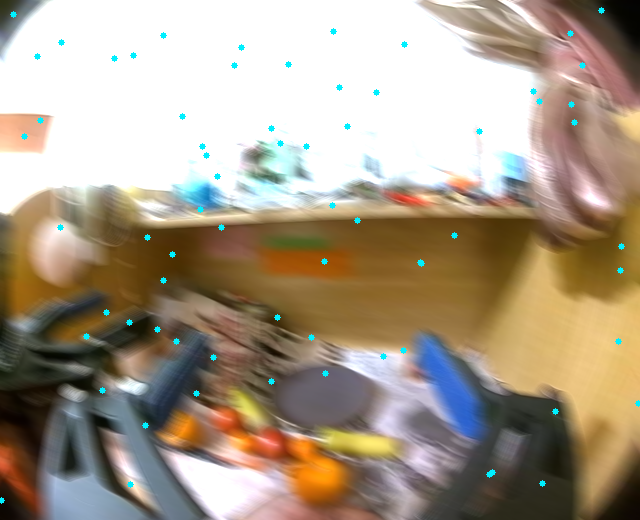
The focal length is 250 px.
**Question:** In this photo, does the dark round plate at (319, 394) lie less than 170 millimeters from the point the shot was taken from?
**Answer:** Nope

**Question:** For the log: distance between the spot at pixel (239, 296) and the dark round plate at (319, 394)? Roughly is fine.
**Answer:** 315 millimeters

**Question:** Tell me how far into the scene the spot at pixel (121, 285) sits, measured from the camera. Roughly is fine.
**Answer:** 423 millimeters

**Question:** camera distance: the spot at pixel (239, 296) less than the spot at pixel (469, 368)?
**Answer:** Nope

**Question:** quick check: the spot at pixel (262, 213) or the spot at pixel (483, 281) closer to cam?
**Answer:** The spot at pixel (262, 213)

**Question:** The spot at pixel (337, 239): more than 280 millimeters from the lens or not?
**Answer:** Yep

